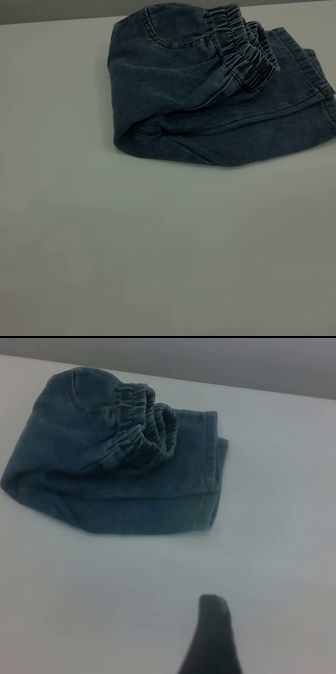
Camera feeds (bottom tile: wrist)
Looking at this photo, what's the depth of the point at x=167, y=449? 59.9 centimetres.
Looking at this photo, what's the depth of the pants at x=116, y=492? 57.8 centimetres.
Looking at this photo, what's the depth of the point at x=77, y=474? 56.9 centimetres.
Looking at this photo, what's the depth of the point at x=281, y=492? 60.9 centimetres.
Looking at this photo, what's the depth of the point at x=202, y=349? 81.2 centimetres.
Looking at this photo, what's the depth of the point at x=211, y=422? 68.8 centimetres.
